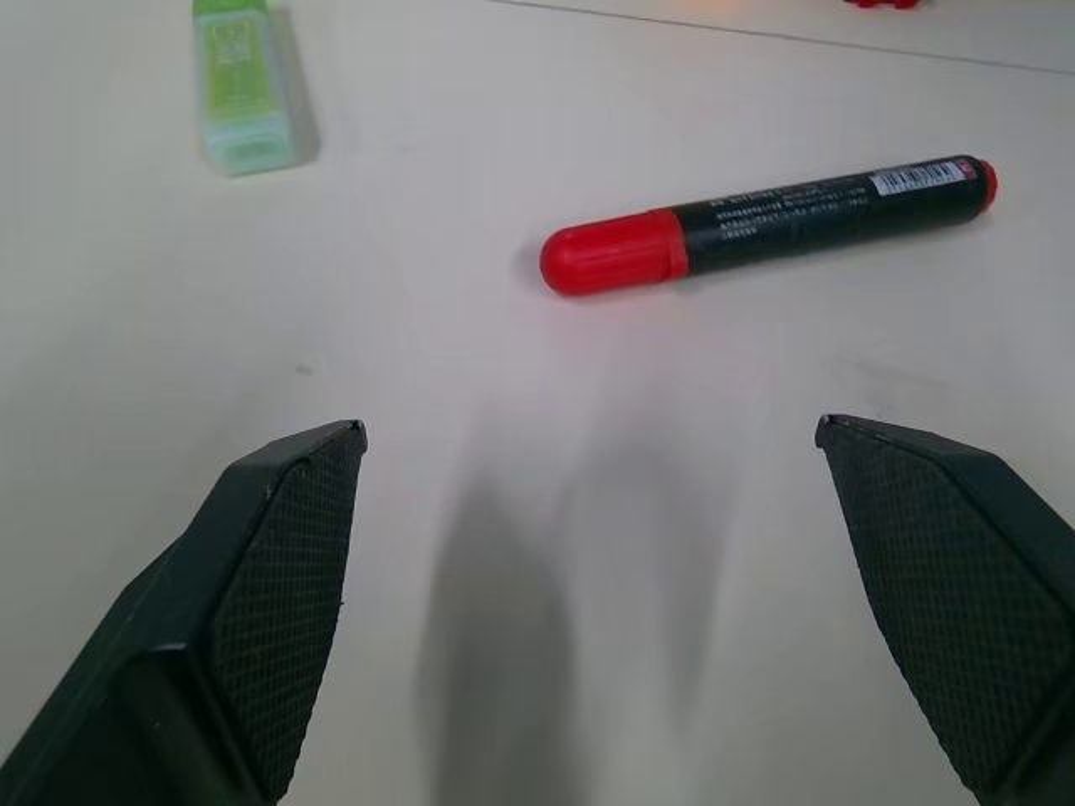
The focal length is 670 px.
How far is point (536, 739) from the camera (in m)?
0.108
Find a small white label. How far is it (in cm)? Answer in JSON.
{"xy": [919, 177], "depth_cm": 18.3}
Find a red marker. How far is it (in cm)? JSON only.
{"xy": [723, 234], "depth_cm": 17.0}
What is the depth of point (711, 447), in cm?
14.2
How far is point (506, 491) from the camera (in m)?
0.135
